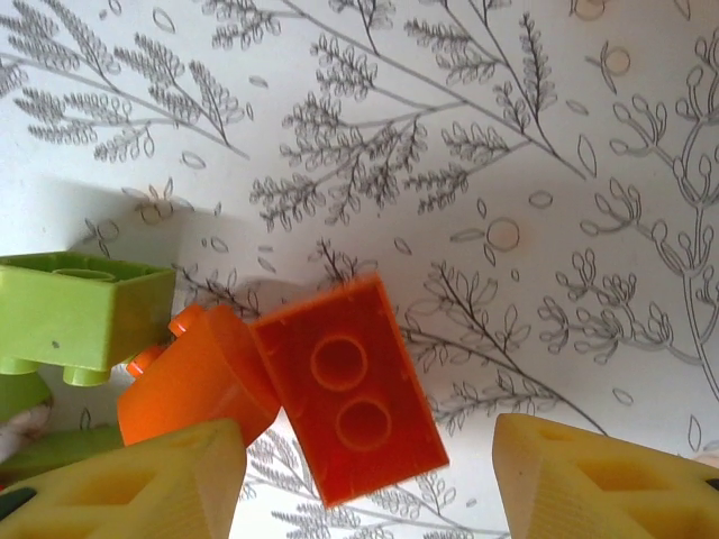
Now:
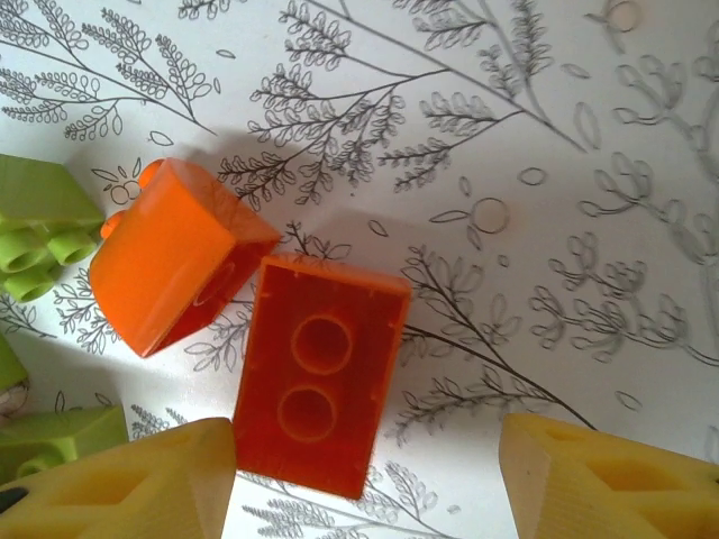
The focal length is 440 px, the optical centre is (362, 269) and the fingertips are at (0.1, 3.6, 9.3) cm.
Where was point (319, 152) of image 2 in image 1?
[348, 176]
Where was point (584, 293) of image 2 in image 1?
[585, 303]
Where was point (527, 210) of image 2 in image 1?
[536, 229]
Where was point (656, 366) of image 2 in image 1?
[646, 366]
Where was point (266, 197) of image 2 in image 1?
[297, 217]
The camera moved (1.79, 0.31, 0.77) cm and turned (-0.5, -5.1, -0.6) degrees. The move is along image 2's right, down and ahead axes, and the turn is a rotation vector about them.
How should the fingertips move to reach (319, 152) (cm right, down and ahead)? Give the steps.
In image 1: (348, 176)
Lens distortion: small
Without the rotation = (348, 176) rotated by (0.5, 5.1, 0.6) degrees = (388, 172)
Disparity in x = 388 - 319 = 69 px
Pixels from centre = 388 - 362 = 26 px
Depth = (focal length * move right - pixels from centre * move ahead) / disparity = (440 * 1.79 - 26 * 0.77) / 69 = (787.6 - 20.02) / 69 = 767.58 / 69 = 11.1 cm
Right of the camera = (x - centre x) * depth / focal length = (319 - 362) * 11.1 / 440 = -1.1 cm
Down from the camera = (y - centre y) * depth / focal length = (152 - 269) * 11.1 / 440 = -3.0 cm
From the fingertips = (right, down, depth) - fingertips = (-1.1, -3.0, 11.1) - (0.1, 3.6, 9.3) = (-1.2, -6.6, 1.8) cm
If I closed now, would that point be between the fingertips? no
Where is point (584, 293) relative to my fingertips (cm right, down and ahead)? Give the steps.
In image 1: (585, 303)
Lens distortion: small
Without the rotation = (585, 303) rotated by (0.5, 5.1, 0.6) degrees = (636, 303)
Disparity in x = 636 - 584 = 52 px
Pixels from centre = 636 - 362 = 274 px
Depth = (focal length * move right - pixels from centre * move ahead) / disparity = (440 * 1.79 - 274 * 0.77) / 52 = (787.6 - 210.98) / 52 = 576.62 / 52 = 11.1 cm
Right of the camera = (x - centre x) * depth / focal length = (584 - 362) * 11.1 / 440 = 5.6 cm
Down from the camera = (y - centre y) * depth / focal length = (293 - 269) * 11.1 / 440 = 0.6 cm
From the fingertips = (right, down, depth) - fingertips = (5.6, 0.6, 11.1) - (0.1, 3.6, 9.3) = (5.5, -3.0, 1.8) cm
If I closed now, would that point be between the fingertips? no
